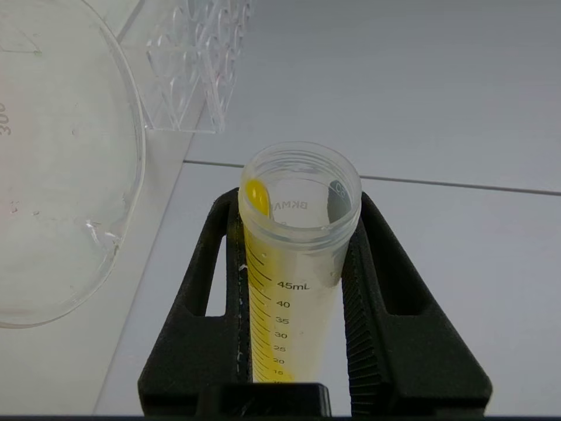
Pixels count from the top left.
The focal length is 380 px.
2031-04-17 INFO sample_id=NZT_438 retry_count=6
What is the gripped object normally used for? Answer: Holding and measuring liquid samples
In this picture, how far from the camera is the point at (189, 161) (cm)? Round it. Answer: 45 centimeters.
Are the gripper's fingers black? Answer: Yes, they're black.
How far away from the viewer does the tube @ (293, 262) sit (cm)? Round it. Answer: Approximately 14 centimeters.
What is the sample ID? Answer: NZT_438
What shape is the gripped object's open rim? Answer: The rim is round.
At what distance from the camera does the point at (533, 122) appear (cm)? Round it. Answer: Estimated at 43 centimeters.
